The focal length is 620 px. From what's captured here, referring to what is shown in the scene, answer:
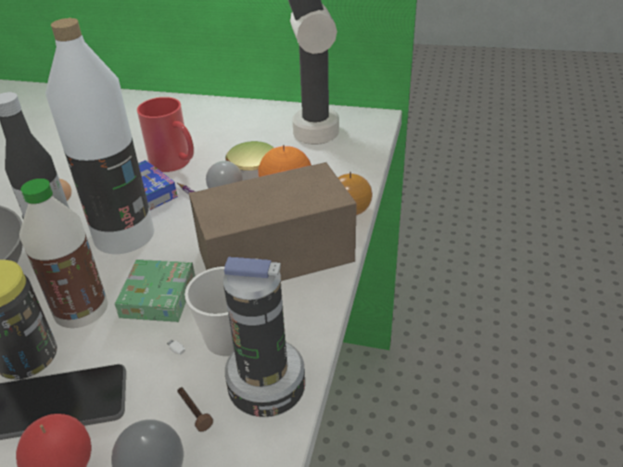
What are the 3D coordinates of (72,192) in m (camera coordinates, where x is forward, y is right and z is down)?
(0.979, -0.383, -0.066)

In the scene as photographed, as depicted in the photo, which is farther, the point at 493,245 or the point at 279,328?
the point at 493,245

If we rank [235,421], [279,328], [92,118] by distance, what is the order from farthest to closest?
1. [92,118]
2. [235,421]
3. [279,328]

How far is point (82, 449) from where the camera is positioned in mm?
571

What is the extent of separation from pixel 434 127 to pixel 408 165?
0.960 feet

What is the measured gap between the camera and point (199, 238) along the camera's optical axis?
79.7 cm

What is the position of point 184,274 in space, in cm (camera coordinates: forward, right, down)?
(78.0, -16.2, 5.2)

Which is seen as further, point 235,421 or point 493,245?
point 493,245

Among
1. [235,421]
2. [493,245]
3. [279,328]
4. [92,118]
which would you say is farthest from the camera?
[493,245]

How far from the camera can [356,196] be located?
869 millimetres

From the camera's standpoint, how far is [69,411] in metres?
0.645

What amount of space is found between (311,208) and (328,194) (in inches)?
1.45

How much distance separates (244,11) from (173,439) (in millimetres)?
793

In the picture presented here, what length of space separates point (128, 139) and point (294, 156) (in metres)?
0.241

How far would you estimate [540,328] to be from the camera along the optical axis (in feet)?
5.296

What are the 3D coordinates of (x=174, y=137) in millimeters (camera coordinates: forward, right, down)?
(984, -219, -154)

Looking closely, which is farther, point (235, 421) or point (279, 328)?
point (235, 421)

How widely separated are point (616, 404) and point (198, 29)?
1.209m

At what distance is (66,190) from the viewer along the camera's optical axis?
93.7 cm

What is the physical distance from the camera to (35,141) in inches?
30.39

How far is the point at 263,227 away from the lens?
0.740m

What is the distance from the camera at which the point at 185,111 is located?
1.179m

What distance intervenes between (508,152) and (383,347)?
1.048 m
